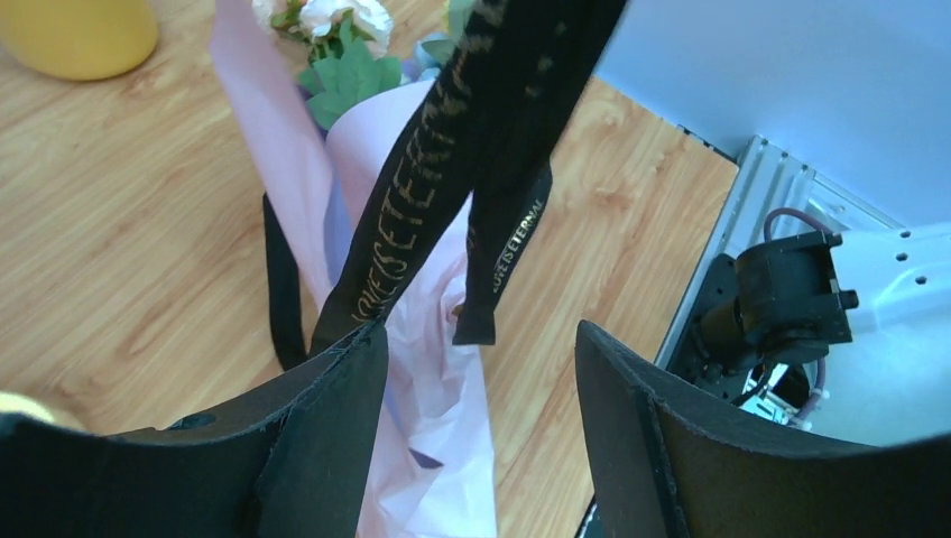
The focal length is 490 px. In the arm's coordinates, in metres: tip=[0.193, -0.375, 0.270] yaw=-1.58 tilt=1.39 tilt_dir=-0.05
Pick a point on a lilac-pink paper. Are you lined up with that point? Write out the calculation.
Lilac-pink paper: at (431, 484)
Spot straight below the gripper: (421, 443)
Gap right in the image: about 0.009 m
Gap up in the image: about -0.025 m
Image right, in the arm's axes = (cos(yaw), sin(yaw)) = (cos(-1.58), sin(-1.58)) = (-0.009, -1.000)
Image up, in the arm's axes = (-sin(yaw), cos(yaw)) = (1.000, -0.009)
Move = gap right * image right + gap up * image up = 0.009 * (-0.009, -1.000) + (-0.025) * (1.000, -0.009) = (-0.025, -0.009) m
Target = tip + move = (0.193, -0.375) + (-0.025, -0.009) = (0.168, -0.384) m
Distance to move = sqrt((-0.025)^2 + (-0.009)^2) = 0.027 m
Lined up (within 0.02 m)? 0.027 >= 0.02, so no
